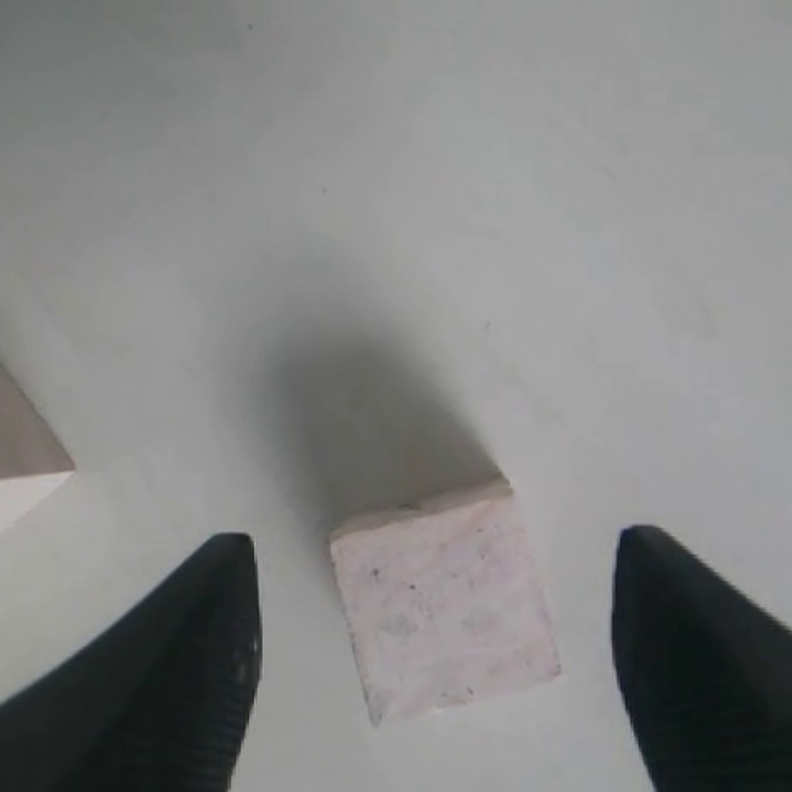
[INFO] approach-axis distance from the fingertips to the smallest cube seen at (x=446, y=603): 35 millimeters
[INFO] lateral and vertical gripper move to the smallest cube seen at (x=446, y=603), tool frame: right by 3 millimeters, then down by 28 millimeters
